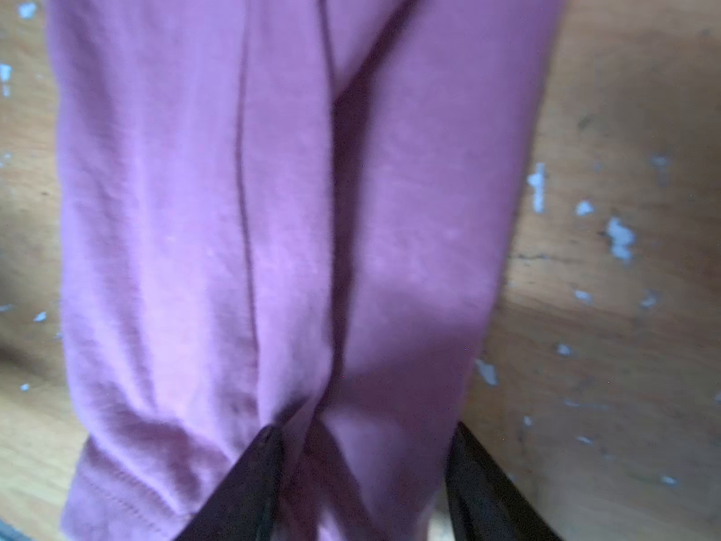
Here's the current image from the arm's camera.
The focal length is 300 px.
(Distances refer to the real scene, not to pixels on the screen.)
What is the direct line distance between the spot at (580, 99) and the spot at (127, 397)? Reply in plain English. About 0.168 m apart.
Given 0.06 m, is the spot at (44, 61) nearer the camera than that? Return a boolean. False
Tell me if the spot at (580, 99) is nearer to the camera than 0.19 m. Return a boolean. True
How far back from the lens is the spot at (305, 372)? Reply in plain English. Around 0.092 m.
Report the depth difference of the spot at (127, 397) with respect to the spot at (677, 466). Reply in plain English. 0.021 m.
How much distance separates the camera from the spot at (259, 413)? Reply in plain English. The depth is 0.097 m.
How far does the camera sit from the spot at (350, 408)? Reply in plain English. Close to 0.094 m.
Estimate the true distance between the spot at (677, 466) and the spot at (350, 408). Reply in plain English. It comes to 0.091 m.
